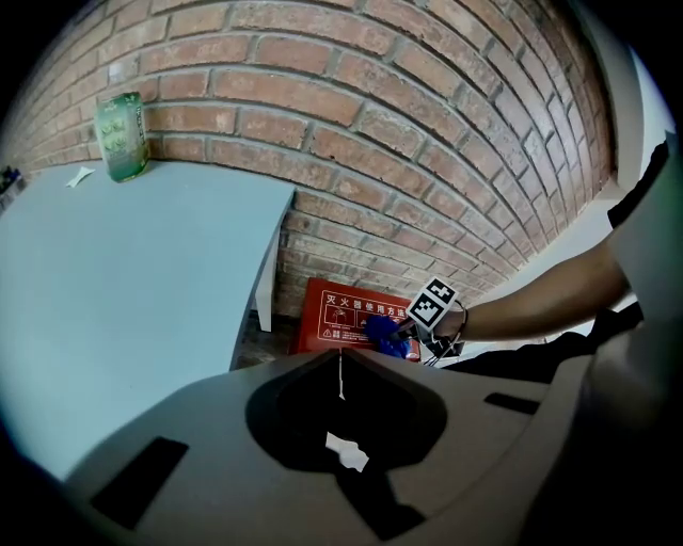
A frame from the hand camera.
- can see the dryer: no
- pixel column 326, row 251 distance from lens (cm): 42.1
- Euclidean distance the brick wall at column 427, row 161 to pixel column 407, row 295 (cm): 50.5
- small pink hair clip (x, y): no small pink hair clip in view
